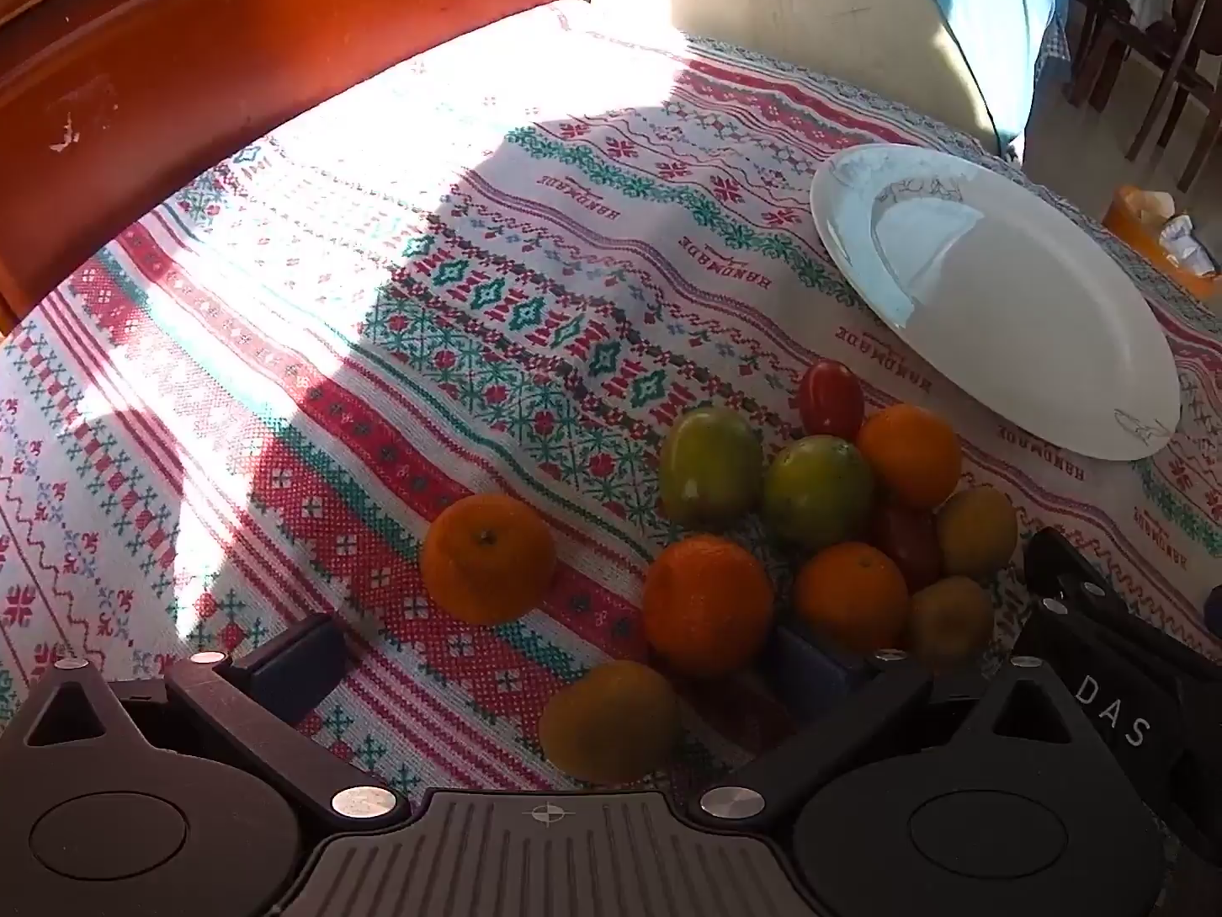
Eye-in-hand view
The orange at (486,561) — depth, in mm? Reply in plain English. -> From where the picture was taken, the orange at (486,561) is about 138 mm away.
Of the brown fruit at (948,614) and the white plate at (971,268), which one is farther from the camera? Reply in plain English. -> As for the white plate at (971,268) and the brown fruit at (948,614), the farther away is the white plate.
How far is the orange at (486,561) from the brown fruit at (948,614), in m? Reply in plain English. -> The actual distance between the orange at (486,561) and the brown fruit at (948,614) is close to 0.11 m.
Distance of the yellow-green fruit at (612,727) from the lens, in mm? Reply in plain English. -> The yellow-green fruit at (612,727) appears at a camera distance of 122 mm.
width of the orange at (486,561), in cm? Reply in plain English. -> From the image, the width of the orange at (486,561) is estimated at 3 cm.
